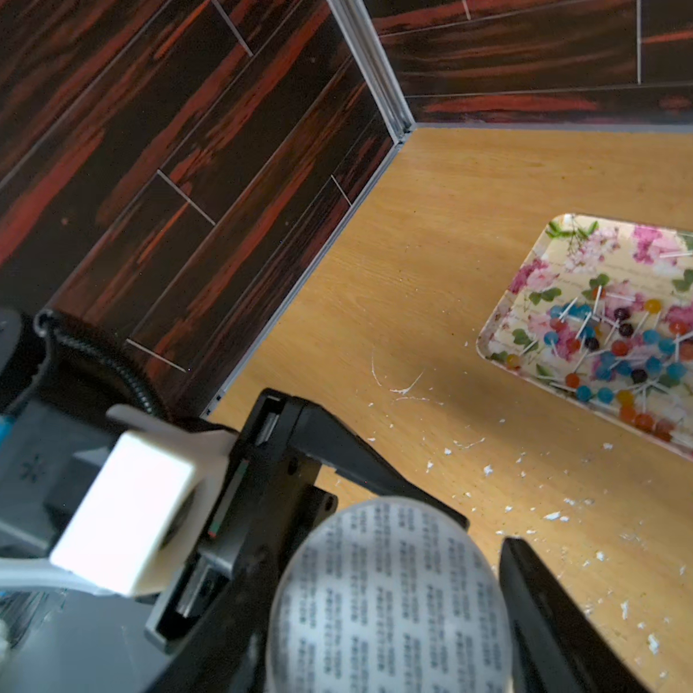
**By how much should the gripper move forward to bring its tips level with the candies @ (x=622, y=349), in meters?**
0.293 m

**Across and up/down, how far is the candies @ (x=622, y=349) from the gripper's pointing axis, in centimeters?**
Right: 24.6 cm, then down: 9.5 cm

